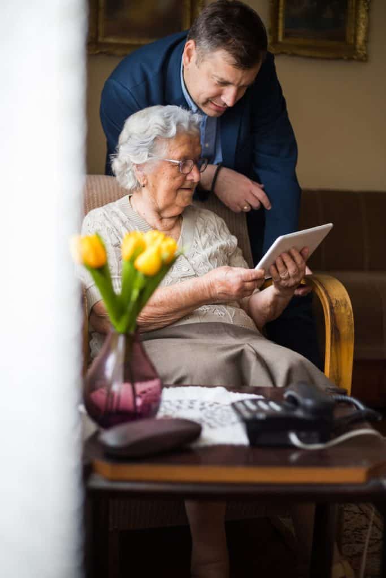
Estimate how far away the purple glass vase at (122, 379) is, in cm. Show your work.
Opposite edges: (115, 331), (115, 425)
Physical size across the view ≈ 15.1 cm
Size in pixels = 425 - 331 = 94 px
Focal length ≈ 1440 px
Depth = focal length · physical size / size in pixels = 1440 · 15.1 / 94 = 231.3 cm
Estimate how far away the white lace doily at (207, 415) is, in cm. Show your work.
Opposite edges: (157, 413), (246, 432)
Physical size across the view ≈ 15.4 cm
Size in pixels = √((246 - 157)² + (432 - 413)²) = 91 px
Depth = focal length · physical size / size in pixels = 1440 · 15.4 / 91 = 243.7 cm
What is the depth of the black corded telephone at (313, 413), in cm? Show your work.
Opposite edges: (248, 442), (372, 410)
Physical size across the view ≈ 20.3 cm
Size in pixels = √((372 - 248)² + (442 - 410)²) = 128 px
Depth = focal length · physical size / size in pixels = 1440 · 20.3 / 128 = 228.4 cm
